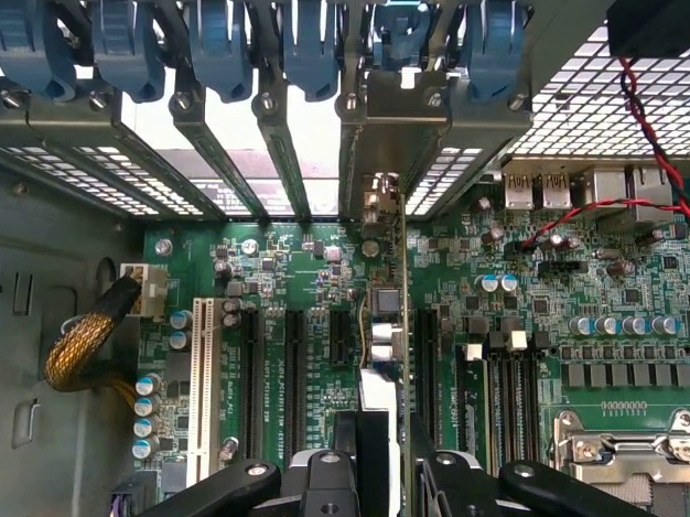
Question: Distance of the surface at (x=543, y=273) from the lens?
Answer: The camera is 8.4 inches from the surface at (x=543, y=273).

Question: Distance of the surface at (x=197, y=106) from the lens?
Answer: The camera is 4.2 inches from the surface at (x=197, y=106).

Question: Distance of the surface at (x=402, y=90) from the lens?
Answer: The camera is 4.2 inches from the surface at (x=402, y=90).

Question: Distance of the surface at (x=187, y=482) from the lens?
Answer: The camera is 7.4 inches from the surface at (x=187, y=482).

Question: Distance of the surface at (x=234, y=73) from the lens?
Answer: The camera is 3.8 inches from the surface at (x=234, y=73).

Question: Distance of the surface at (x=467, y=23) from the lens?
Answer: The camera is 3.7 inches from the surface at (x=467, y=23).

